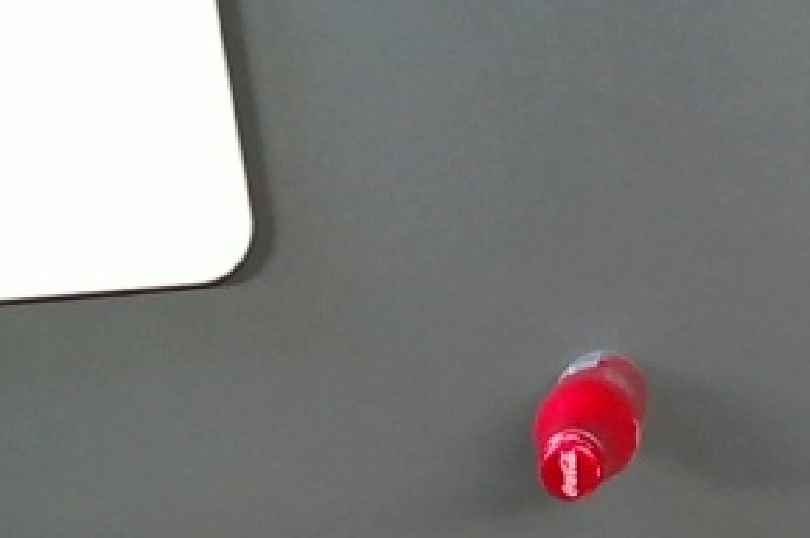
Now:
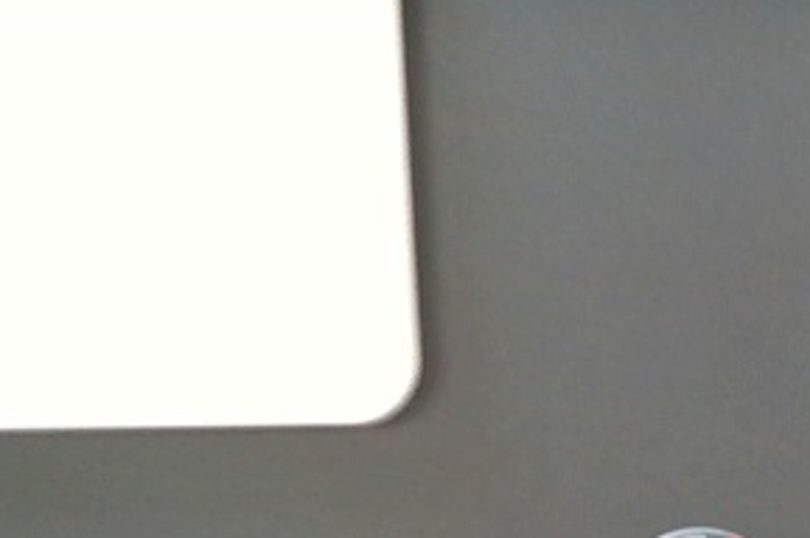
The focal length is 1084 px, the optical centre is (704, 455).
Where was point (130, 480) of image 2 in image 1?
[8, 350]
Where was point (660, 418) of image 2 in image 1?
[473, 261]
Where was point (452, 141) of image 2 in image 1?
[264, 23]
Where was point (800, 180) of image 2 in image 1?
[576, 39]
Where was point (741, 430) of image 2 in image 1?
[546, 266]
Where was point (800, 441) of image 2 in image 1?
[598, 273]
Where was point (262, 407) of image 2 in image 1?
[119, 276]
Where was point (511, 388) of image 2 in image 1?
[340, 243]
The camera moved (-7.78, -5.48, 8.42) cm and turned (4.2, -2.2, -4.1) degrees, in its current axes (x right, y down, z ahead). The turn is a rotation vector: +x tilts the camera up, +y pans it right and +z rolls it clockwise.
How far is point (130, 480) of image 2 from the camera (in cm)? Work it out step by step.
Same point in image 1: (8, 350)
Lens distortion: too large to triangulate
Depth by eye: about 54.5 cm
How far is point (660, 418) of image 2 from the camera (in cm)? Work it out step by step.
Same point in image 1: (473, 261)
Lens distortion: small
With the camera's turn undone = (473, 261) rotated by (-4.2, 2.2, 4.1) degrees = (530, 329)
Shift in x = 530 - 660 = -130 px
Pixels from centre = 530 - 704 = -174 px
Depth = (focal length * move right - pixels from centre * move ahead) / shift = (1084 * (-7.78) - (-174) * 8.42) / (-130) = (-8433.52 - (-1465.08)) / (-130) = -6968.44 / (-130) = 53.6 cm
